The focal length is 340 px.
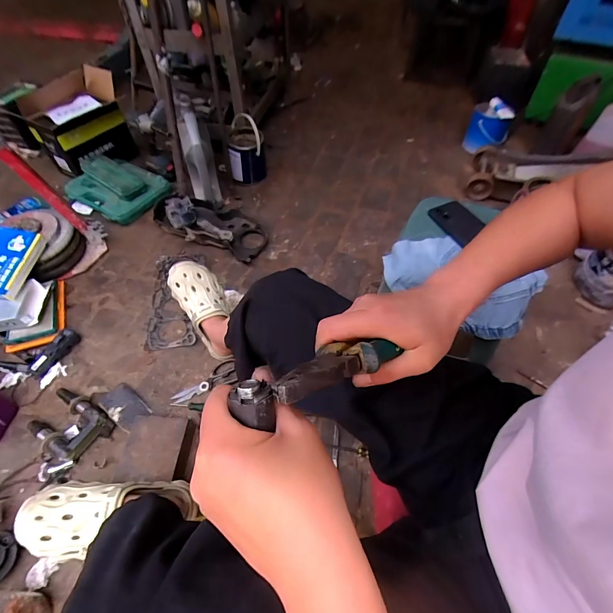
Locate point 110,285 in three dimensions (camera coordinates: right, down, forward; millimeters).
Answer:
(-585, -62, 1016)

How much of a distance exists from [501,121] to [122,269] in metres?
1.48

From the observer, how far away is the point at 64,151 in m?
1.18

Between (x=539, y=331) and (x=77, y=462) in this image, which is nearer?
(x=77, y=462)

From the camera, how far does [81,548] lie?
0.52 meters

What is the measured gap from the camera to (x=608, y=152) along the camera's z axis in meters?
1.20

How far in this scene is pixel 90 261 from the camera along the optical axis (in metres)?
1.06

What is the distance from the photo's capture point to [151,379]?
844mm

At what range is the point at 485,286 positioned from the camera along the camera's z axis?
1.013 feet

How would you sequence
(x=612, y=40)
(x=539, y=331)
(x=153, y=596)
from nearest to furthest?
(x=153, y=596) < (x=539, y=331) < (x=612, y=40)

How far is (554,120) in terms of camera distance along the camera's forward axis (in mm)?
1341

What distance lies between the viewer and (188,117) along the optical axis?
1.03 metres

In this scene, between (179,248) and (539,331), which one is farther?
(179,248)

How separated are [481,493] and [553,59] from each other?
5.517 feet

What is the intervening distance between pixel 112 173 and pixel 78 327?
0.58m

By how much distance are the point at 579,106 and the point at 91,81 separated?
5.884 ft

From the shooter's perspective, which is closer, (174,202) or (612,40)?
(174,202)

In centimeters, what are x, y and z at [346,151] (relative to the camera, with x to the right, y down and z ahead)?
(16.7, -64.4, 141.5)

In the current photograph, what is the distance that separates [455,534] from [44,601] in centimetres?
69.9

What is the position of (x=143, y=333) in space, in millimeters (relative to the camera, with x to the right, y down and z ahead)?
(-441, 72, 919)

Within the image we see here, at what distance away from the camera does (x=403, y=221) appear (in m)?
1.17

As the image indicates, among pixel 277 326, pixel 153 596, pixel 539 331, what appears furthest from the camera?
pixel 539 331

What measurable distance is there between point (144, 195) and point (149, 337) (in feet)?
1.75
